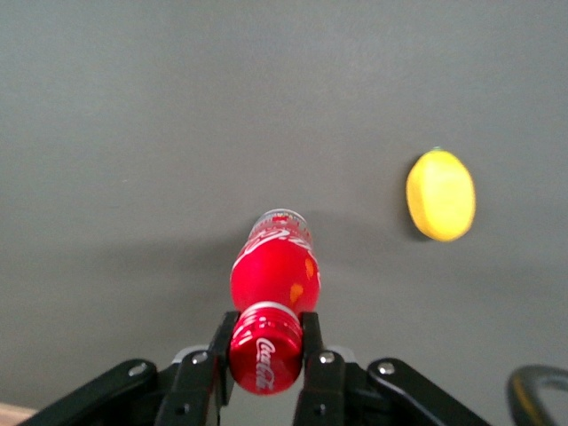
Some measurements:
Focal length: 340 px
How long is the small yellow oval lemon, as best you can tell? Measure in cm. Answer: 8.9
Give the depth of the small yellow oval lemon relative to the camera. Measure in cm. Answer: 30.6
